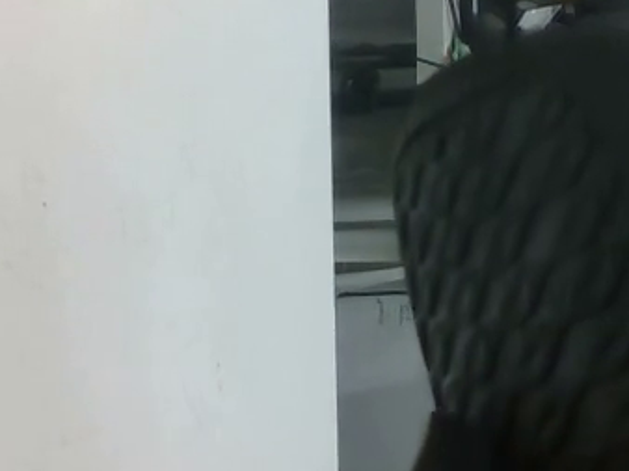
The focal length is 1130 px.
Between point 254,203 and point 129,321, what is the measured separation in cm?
16.3

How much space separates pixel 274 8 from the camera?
711 millimetres

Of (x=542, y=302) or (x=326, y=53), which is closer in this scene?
(x=542, y=302)

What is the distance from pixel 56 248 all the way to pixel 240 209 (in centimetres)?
19.1

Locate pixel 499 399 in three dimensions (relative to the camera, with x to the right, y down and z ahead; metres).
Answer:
(0.018, 0.016, 0.107)

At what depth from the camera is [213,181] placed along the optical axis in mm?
614

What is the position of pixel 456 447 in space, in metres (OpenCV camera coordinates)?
(0.013, 0.019, 0.099)

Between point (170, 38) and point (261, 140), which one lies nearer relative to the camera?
point (170, 38)

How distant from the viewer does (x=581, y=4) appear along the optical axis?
182.3 cm

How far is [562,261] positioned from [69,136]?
40.1cm

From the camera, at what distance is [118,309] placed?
1.682 ft

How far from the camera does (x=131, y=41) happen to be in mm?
535

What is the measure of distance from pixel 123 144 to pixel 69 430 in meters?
0.13

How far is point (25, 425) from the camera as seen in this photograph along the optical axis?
1.451ft

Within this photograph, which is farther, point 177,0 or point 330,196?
point 330,196

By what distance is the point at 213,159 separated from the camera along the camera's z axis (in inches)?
24.20

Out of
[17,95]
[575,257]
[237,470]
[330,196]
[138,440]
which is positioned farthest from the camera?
[330,196]

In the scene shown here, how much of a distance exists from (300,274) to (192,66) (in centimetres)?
18.9

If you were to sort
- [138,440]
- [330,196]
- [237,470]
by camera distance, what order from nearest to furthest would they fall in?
[138,440] → [237,470] → [330,196]

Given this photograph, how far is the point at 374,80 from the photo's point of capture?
1.03 metres

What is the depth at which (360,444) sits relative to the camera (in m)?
2.56

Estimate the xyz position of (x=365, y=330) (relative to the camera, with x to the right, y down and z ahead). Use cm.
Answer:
(11.0, 20.5, 242.4)
